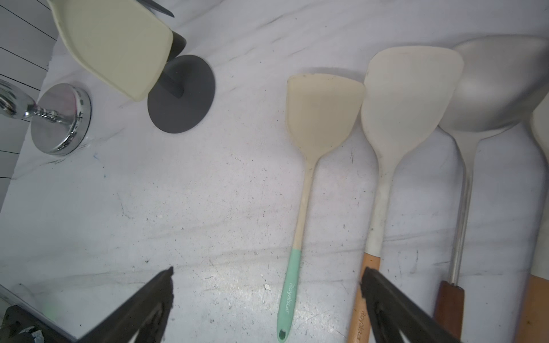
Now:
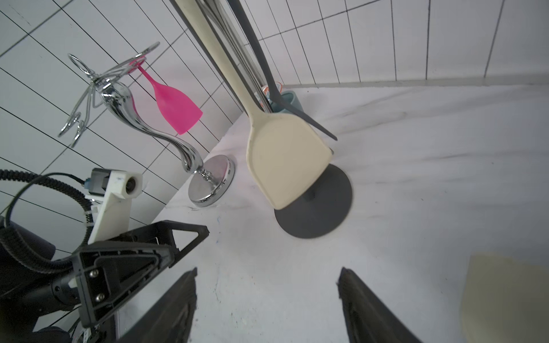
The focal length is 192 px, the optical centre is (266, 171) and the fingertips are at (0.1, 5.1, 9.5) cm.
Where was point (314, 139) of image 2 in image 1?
[144, 13]
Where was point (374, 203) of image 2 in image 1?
[231, 78]
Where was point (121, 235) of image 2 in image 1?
out of view
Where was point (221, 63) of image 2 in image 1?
out of view
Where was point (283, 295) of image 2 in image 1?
[183, 180]
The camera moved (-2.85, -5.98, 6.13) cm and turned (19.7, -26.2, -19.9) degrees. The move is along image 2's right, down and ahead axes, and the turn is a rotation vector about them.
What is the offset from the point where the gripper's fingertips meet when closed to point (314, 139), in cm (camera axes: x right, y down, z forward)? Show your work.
In image 1: (144, 13)
Lens distortion: small, but non-square pixels can throw off triangulation
Depth by eye: about 22.7 cm
Right of the camera: about 5.7 cm
Down from the camera: about -3.5 cm
From the fingertips = (right, down, depth) - fingertips = (5.7, -3.5, 22.7) - (0.1, 5.1, 9.5) = (5.6, -8.6, 13.2) cm
Would closing now pinch that exact spot? no
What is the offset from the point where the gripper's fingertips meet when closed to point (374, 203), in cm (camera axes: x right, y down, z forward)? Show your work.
In image 1: (231, 78)
Lens distortion: small, but non-square pixels can throw off triangulation
Depth by eye: about 27.6 cm
Right of the camera: about 15.5 cm
Down from the camera: about 4.4 cm
From the fingertips = (right, down, depth) - fingertips = (15.5, 4.4, 27.6) - (0.1, 5.1, 9.5) = (15.4, -0.7, 18.1) cm
Would closing now pinch that exact spot? no
